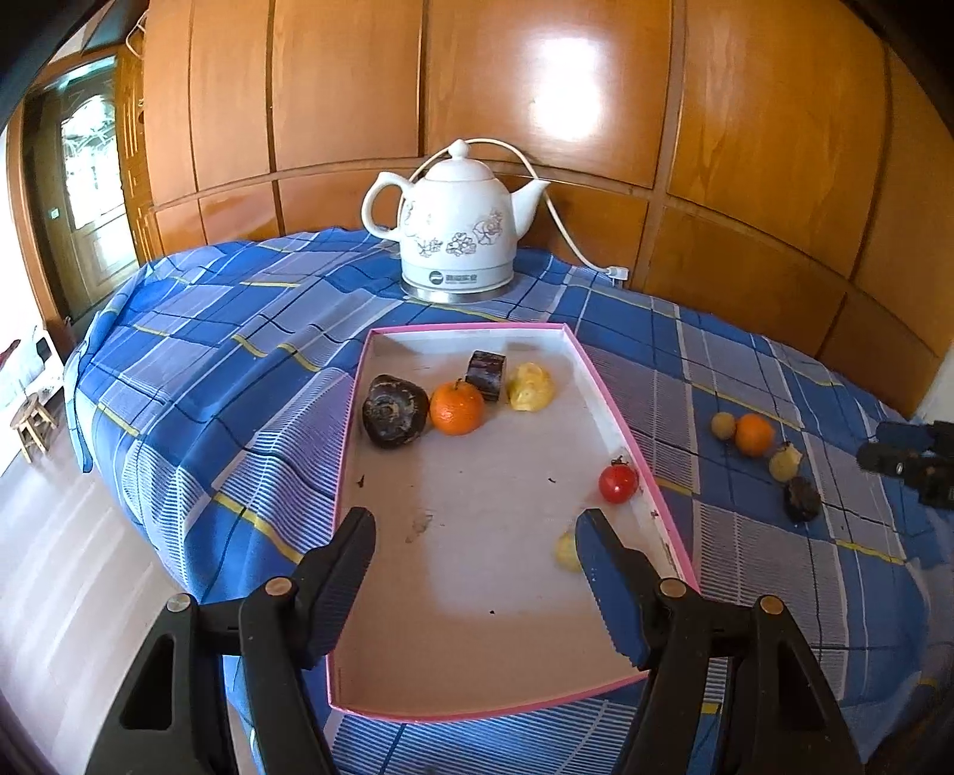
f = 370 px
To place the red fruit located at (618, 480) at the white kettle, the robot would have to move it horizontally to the left in the image.
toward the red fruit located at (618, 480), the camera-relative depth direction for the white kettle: closer
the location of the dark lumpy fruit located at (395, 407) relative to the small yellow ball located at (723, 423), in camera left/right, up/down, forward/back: 28.1 cm to the left, 1.3 cm up and 3.0 cm back
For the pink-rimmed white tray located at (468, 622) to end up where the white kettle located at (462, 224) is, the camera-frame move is 1.0 cm to the left, 32.3 cm up and 19.9 cm forward.
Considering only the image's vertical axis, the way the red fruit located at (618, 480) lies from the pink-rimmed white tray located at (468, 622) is up.
